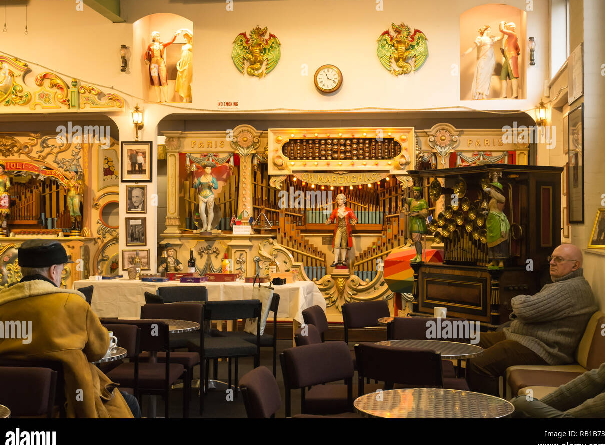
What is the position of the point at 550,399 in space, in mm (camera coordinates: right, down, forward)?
(1271, 909, 3235)

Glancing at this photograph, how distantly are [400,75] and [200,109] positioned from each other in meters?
3.07

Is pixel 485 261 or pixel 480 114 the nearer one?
pixel 485 261

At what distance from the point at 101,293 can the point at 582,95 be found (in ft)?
19.6

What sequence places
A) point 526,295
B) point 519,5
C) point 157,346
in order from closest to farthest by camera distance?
1. point 157,346
2. point 526,295
3. point 519,5

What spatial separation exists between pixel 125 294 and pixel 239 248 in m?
2.49

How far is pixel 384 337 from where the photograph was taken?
29.9ft

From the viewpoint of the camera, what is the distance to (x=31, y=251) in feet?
10.3

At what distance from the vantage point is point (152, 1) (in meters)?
9.92

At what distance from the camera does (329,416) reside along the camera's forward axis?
3.50 meters

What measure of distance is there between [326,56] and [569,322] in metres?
5.92

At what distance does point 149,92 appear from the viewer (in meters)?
10.2

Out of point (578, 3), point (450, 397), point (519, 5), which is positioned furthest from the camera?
point (519, 5)

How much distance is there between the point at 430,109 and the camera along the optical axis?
30.6 ft

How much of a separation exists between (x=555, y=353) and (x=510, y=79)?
227 inches

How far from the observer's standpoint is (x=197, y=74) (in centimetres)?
975

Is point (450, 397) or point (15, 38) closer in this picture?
point (450, 397)

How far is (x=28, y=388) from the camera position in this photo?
2844 millimetres

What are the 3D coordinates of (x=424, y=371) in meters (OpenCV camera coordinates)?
(0.67, 0.82, 3.48)

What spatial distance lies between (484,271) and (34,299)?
4.38 m

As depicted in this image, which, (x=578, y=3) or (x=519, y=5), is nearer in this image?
(x=578, y=3)

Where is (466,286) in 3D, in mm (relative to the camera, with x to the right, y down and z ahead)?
(1654, 645, 6355)

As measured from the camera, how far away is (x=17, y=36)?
1007 centimetres
